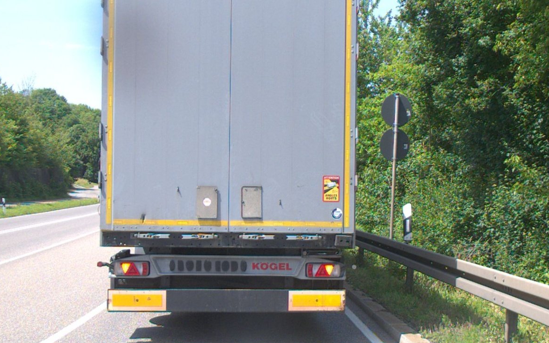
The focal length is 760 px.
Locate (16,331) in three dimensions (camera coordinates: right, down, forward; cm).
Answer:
(-283, 167, 821)

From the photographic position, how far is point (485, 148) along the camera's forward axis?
602 inches

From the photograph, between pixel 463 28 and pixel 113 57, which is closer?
pixel 113 57

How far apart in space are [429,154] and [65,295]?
1171cm

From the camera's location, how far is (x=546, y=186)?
1179cm

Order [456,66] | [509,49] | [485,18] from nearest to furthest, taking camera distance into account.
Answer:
[509,49]
[485,18]
[456,66]

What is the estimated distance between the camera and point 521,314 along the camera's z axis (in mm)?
6944

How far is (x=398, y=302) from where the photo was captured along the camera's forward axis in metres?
9.82

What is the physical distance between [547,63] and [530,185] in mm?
1798

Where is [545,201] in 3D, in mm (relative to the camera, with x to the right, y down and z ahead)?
(4301, 456, 12027)

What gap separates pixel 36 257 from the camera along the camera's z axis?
17.0m

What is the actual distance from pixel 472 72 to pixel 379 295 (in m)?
5.59

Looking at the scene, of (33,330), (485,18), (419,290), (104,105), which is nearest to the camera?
(104,105)

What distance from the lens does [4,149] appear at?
7355 centimetres

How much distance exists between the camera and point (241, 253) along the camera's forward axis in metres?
11.8

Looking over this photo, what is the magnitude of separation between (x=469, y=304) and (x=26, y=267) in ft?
29.6

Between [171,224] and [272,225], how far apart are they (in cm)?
99

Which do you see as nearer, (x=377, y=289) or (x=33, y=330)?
(x=33, y=330)

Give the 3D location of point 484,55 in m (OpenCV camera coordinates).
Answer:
(3.88, -2.04, 14.07)

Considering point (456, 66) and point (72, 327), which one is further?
point (456, 66)

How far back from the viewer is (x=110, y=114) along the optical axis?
7.40 metres

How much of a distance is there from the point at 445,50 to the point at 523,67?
2.50m

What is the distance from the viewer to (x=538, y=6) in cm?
1134
